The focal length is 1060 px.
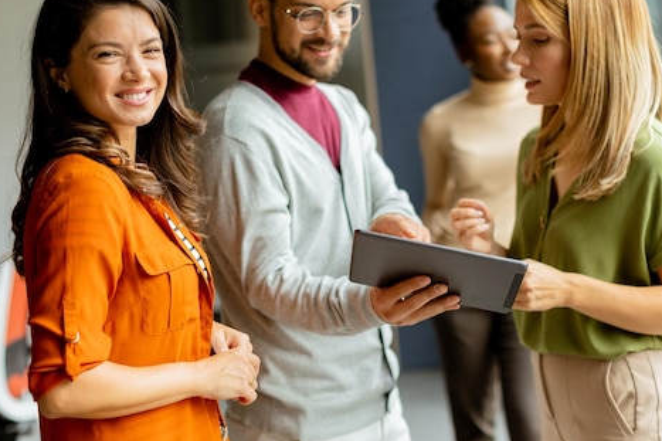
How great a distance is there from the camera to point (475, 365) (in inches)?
115

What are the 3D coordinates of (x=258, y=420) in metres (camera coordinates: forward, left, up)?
(1.93, 0.13, -0.36)

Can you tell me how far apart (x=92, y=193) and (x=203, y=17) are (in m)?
5.40

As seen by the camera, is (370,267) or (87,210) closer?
(87,210)

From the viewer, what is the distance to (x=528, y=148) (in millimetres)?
2081

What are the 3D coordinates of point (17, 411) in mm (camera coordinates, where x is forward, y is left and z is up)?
(3438, 1017, -621)

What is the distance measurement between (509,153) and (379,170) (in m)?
1.06

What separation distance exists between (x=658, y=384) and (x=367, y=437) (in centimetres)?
54

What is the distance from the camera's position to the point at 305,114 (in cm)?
197

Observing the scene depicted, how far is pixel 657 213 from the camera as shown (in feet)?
5.67

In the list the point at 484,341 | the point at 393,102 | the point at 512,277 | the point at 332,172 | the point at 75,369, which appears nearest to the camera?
the point at 75,369

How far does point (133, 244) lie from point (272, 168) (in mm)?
476

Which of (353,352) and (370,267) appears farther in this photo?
(353,352)

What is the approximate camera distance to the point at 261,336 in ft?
6.28

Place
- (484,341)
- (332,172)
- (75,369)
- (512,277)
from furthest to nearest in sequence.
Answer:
(484,341) → (332,172) → (512,277) → (75,369)

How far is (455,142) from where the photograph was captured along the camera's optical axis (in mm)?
3179

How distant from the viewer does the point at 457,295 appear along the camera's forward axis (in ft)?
5.57

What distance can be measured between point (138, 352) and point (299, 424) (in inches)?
20.9

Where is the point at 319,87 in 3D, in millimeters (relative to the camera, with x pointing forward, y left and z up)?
(2094, 23, 265)

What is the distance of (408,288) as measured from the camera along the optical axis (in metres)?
1.65

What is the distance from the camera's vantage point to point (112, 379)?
1365mm

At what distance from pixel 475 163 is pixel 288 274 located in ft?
4.78
